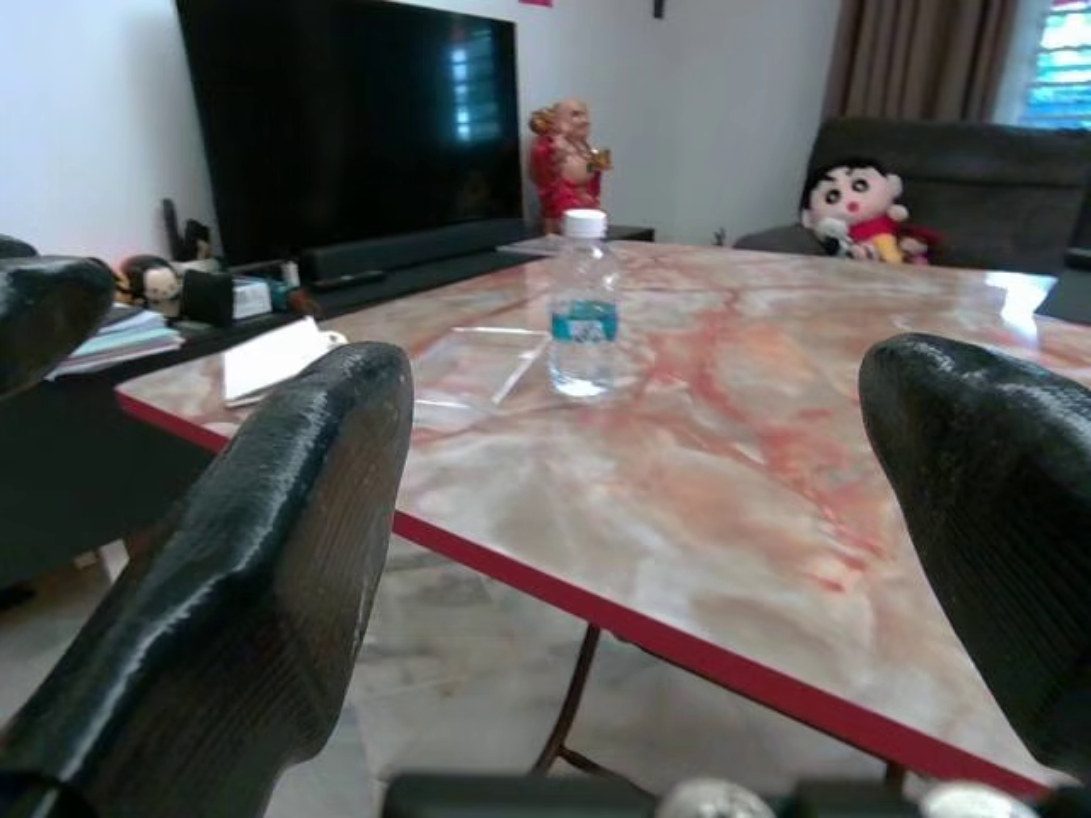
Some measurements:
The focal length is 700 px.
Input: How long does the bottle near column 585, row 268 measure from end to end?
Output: 13.4 centimeters
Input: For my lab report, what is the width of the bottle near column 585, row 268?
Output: 4.7 centimeters
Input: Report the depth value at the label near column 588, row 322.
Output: 49.5 centimeters
